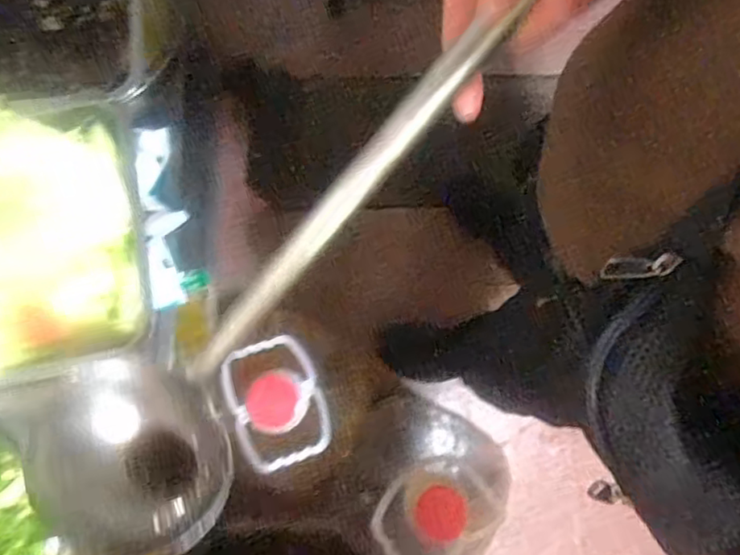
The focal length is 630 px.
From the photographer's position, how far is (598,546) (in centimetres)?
132.5

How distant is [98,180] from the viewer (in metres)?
0.543

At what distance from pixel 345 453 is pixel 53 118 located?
0.678 m

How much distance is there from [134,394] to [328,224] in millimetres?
172

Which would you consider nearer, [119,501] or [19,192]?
[119,501]

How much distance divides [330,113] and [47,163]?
714mm

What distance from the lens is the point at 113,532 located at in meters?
0.372

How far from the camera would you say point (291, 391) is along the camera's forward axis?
33.87 inches

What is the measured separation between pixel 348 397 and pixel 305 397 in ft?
0.657

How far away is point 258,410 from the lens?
83.8cm

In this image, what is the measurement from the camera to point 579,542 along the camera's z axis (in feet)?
4.340

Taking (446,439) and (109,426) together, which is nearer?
(109,426)

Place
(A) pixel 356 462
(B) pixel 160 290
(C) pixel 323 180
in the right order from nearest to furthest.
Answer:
(B) pixel 160 290 → (A) pixel 356 462 → (C) pixel 323 180

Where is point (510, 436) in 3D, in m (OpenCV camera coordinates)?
(0.287, 0.323, 1.329)

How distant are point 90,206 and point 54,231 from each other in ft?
0.121

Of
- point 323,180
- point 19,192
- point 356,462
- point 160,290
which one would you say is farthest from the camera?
point 323,180

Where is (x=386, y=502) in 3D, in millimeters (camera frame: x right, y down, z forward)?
(19, 289, 835)

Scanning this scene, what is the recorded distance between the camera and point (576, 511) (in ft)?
4.349

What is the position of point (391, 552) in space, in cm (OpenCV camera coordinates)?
(2.6, 34.3, 81.3)

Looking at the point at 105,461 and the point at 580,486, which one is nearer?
the point at 105,461

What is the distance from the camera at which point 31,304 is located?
51.6 centimetres

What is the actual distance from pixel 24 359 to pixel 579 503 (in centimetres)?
114.7

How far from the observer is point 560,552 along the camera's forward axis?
1324 millimetres
